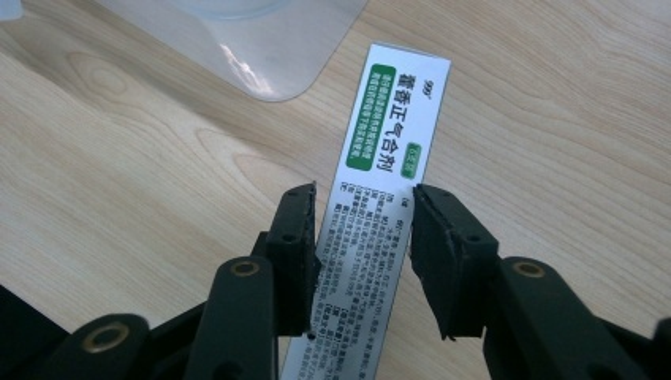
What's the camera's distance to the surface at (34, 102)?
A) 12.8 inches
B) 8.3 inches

B

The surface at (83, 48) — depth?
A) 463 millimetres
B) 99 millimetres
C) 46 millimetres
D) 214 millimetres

D

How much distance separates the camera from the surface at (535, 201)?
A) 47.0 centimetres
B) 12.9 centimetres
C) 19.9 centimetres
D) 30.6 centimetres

C

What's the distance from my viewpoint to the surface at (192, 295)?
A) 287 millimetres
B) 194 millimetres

B

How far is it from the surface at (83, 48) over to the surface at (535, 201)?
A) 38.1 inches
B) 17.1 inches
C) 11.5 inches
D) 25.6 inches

C

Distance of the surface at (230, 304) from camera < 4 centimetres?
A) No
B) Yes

A

